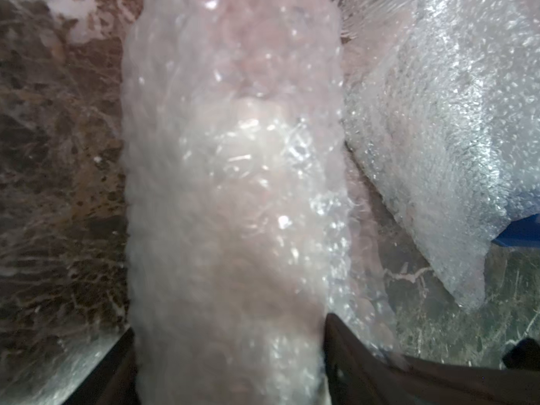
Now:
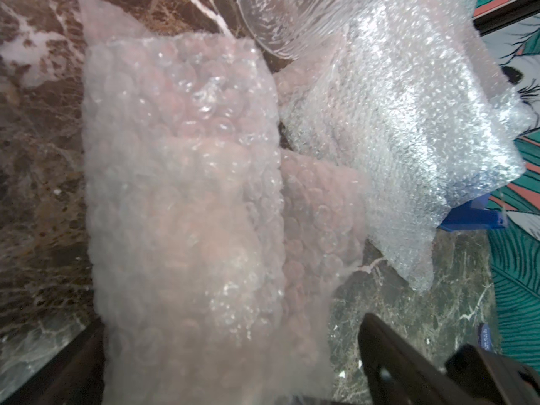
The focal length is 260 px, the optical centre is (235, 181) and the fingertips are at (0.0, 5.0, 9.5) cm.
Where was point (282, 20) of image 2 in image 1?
out of view
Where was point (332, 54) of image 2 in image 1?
[396, 33]
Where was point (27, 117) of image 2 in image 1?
[71, 76]
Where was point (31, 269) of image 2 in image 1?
[67, 239]
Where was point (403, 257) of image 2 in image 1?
[452, 269]
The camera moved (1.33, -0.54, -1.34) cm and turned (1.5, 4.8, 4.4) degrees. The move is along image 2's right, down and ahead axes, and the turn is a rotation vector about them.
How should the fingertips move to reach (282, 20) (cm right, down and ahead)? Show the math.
Same point in image 1: out of view, so can't triangulate
Depth by eye ≈ 19.4 cm
Right of the camera ≈ 3.5 cm
Down from the camera ≈ -11.3 cm
From the fingertips = (right, down, depth) − fingertips = (3.5, -11.3, 19.4) − (0.0, 5.0, 9.5) = (3.5, -16.3, 9.9) cm
Between the fingers? no
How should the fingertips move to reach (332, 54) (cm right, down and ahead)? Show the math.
Same point in image 1: (396, 33)
Lens distortion: small
Corrected for the turn = (396, 33) rotated by (-1.5, -4.8, -4.4) degrees = (355, 38)
Parallax in x = 355 − 332 = 23 px
Pixels from centre = 355 − 235 = 120 px
Depth = (focal length × move right − pixels from centre × move ahead) ÷ parallax = (260 × 1.33 − 120 × (-1.34)) ÷ 23 = (345.8 − (-160.8)) ÷ 23 = 506.6 ÷ 23 = 22.0 cm
Right of the camera ≈ 8.2 cm
Down from the camera ≈ -10.1 cm
From the fingertips = (right, down, depth) − fingertips = (8.2, -10.1, 22.0) − (0.0, 5.0, 9.5) = (8.2, -15.1, 12.5) cm
Between the fingers? no
